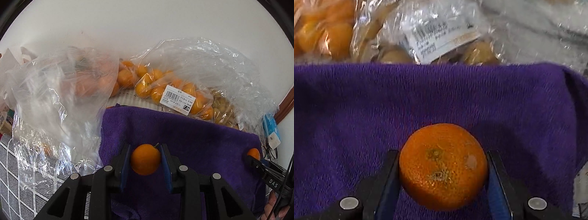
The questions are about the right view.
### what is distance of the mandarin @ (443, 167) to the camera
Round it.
4 inches

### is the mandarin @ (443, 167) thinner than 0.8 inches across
no

